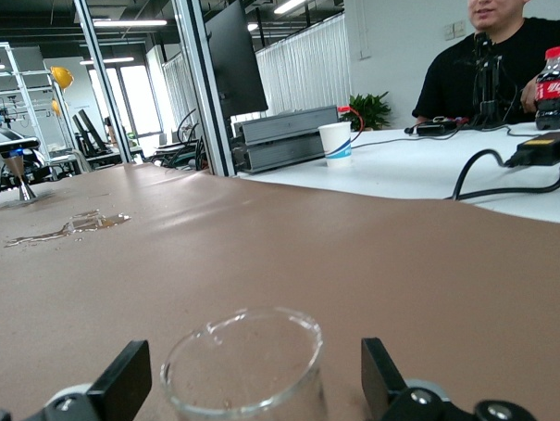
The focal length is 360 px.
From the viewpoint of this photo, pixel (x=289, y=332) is 19.8 cm away.
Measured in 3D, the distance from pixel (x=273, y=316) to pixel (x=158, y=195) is 57.7 cm.
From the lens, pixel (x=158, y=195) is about 73.0 cm away.
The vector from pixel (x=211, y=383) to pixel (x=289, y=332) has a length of 5.1 cm.
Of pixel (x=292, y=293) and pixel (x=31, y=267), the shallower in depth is pixel (x=292, y=293).
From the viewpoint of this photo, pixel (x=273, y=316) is 21.5 cm away.
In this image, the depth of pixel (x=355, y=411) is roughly 14.9 cm.
